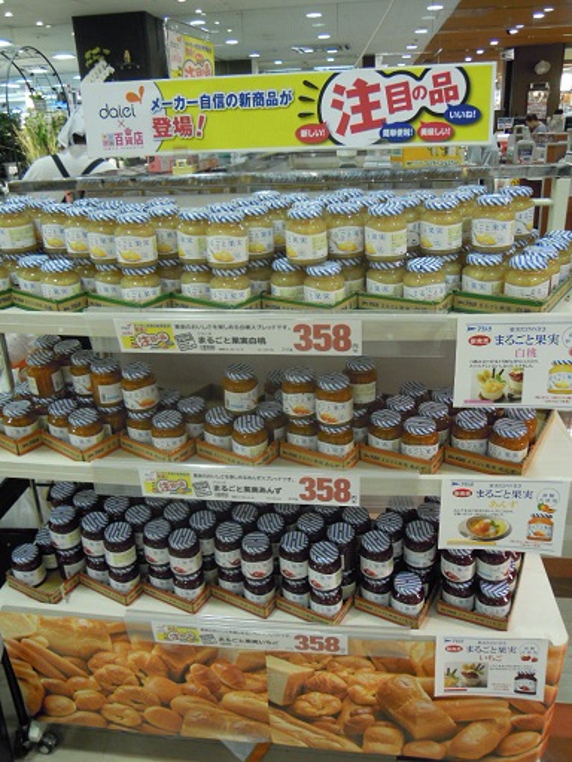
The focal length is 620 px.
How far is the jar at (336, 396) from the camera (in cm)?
124.0
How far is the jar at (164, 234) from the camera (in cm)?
119.9
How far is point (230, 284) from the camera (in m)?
1.09
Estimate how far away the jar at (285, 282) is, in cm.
114.5
